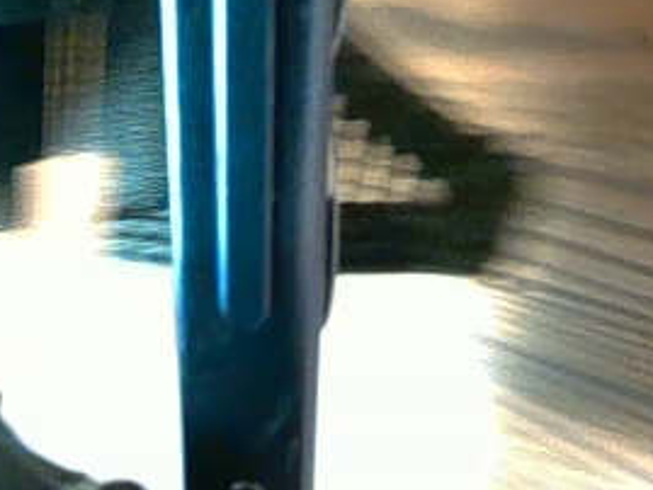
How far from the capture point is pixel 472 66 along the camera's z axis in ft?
0.497

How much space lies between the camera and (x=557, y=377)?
0.144 meters

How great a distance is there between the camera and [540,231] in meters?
0.143

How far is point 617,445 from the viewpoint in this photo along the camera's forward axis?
0.135 metres

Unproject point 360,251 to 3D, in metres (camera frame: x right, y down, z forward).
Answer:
(0.005, 0.001, 0.122)

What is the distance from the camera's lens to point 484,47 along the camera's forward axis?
0.148m

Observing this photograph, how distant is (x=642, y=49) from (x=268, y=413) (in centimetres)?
8.6

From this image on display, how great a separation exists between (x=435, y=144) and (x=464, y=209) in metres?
0.010

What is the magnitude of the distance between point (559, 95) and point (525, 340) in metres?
0.045

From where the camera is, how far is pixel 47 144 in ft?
0.425

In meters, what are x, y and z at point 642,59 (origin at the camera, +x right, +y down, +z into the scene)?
(0.047, -0.027, 0.124)

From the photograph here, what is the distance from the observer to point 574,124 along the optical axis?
0.442ft

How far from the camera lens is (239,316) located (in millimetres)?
67

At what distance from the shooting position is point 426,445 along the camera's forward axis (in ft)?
0.577

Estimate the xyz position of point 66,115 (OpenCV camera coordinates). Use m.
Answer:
(-0.043, -0.021, 0.130)

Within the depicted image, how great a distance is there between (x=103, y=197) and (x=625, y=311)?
89 mm

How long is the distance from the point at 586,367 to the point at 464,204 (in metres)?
0.043

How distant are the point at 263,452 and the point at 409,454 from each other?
11.6cm
